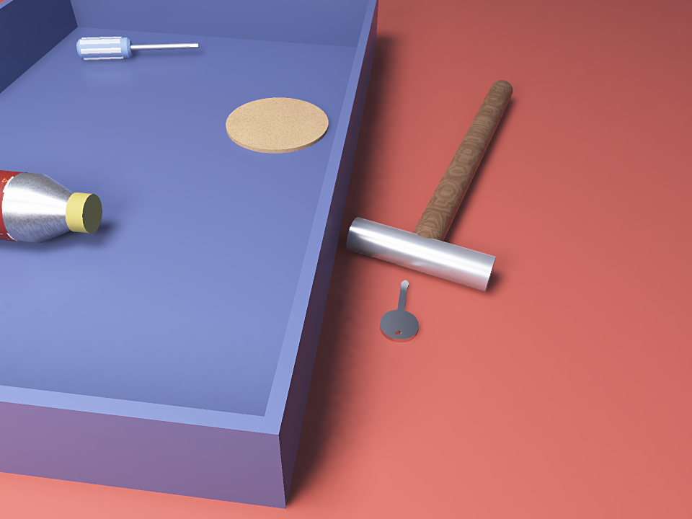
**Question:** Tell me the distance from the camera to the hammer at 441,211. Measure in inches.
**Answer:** roughly 18.4 inches

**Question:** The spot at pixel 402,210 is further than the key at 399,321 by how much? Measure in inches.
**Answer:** roughly 3.9 inches

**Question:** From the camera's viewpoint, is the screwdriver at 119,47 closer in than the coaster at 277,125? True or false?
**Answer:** false

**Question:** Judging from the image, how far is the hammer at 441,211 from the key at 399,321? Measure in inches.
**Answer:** roughly 4.2 inches

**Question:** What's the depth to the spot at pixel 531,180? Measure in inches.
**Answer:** roughly 21.5 inches

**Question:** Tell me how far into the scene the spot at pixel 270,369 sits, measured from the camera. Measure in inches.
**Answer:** roughly 14.9 inches

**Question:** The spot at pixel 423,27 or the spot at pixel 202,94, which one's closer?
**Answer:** the spot at pixel 202,94

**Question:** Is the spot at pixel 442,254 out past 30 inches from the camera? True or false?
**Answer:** false

